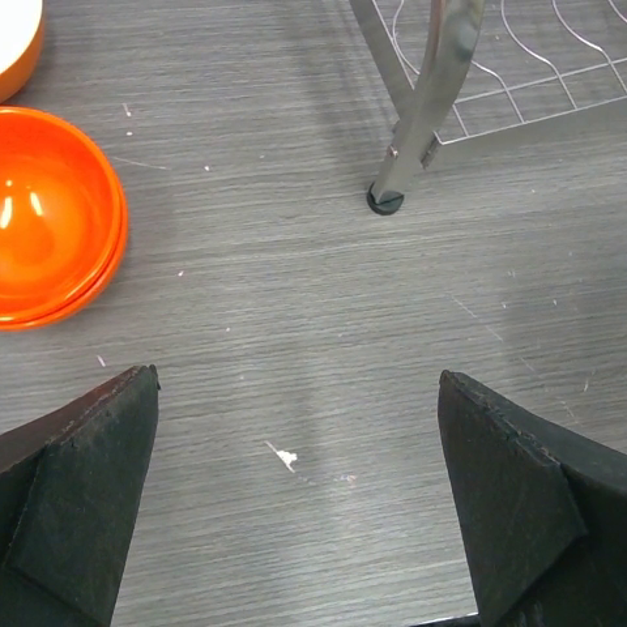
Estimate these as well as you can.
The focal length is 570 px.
### How far is the dish rack seen at (580, 62) displaced sideways from the gripper fingers, in centimeters?
Roughly 20.3 centimetres to the right for the dish rack seen at (580, 62).

### Which way is the orange bowl seen at (3, 214), left or right of the gripper jaws?
Hmm, left.

### What's the approach-axis offset to the dish rack seen at (580, 62) from the fingertips, in centimeters?
Estimated 32.2 centimetres.

### In gripper-forward terms, how far away is the orange bowl seen at (3, 214) from the tips, in centimeters?
15.0 centimetres from the fingertips.

